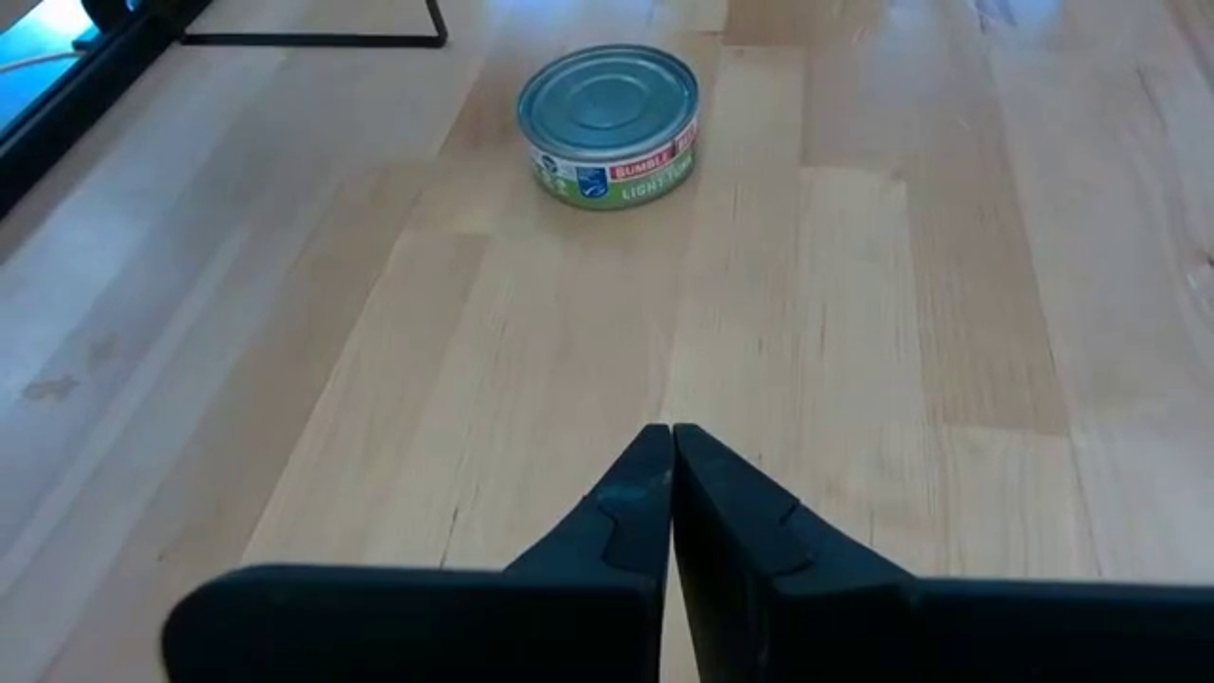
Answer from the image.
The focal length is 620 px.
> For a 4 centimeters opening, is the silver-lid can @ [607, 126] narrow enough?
no
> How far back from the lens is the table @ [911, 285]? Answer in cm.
23.9
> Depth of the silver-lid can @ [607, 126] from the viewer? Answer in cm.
27.0
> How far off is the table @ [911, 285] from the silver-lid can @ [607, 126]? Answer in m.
0.143
